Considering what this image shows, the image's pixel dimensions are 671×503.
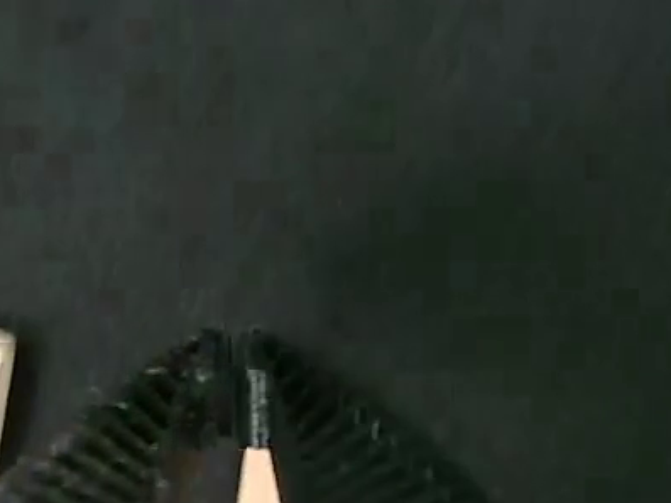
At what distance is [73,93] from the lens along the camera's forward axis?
0.133m

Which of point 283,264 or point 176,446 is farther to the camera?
point 283,264

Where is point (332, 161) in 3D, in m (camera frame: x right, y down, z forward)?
(-0.001, -0.016, 0.138)

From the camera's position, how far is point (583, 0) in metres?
0.136

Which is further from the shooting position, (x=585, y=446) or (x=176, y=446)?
(x=585, y=446)

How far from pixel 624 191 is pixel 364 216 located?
4.8cm

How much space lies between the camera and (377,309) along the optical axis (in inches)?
5.67

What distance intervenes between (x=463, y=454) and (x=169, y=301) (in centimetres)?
6.5

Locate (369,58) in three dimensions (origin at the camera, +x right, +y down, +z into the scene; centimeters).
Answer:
(0.6, -3.4, 13.5)

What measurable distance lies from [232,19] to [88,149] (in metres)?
0.034

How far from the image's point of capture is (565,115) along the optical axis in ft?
0.456

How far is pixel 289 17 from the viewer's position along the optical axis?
0.434 ft

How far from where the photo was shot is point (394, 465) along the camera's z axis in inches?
3.88

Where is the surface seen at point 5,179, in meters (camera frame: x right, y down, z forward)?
(-0.059, -0.013, 0.135)

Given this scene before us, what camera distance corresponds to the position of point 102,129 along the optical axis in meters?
0.134

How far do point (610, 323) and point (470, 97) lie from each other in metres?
0.051

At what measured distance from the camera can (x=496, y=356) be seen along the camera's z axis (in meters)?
0.148

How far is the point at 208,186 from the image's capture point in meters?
0.137

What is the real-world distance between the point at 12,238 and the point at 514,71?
9.5 centimetres

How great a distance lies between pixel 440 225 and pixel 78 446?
75mm

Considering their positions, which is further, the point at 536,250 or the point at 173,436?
the point at 536,250
